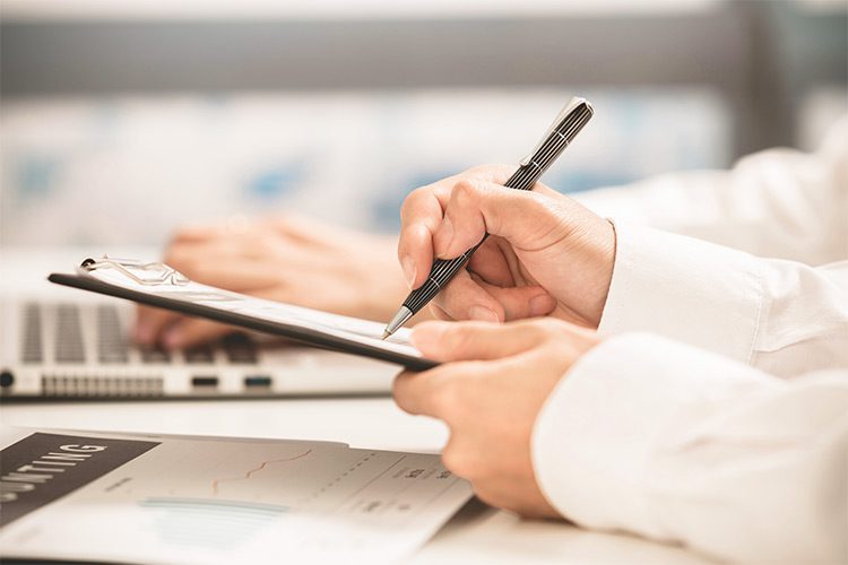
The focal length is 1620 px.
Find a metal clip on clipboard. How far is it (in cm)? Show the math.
Pixel: (138, 270)
Edge pixels: (83, 261), (189, 280)
Span in the image = √((189 - 83)² + (280 - 261)²) = 108 px
Physical span ≈ 5.1 cm
Depth = focal length × physical span / span in the image = 1620 × 5.1 / 108 = 76.5 cm
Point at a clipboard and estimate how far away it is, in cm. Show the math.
Pixel: (241, 307)
Edge pixels: (51, 274), (434, 362)
Span in the image = √((434 - 51)² + (362 - 274)²) = 393 px
Physical span ≈ 18.3 cm
Depth = focal length × physical span / span in the image = 1620 × 18.3 / 393 = 75.4 cm
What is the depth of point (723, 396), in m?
0.698
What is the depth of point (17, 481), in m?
0.757
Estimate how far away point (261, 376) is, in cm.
102.5
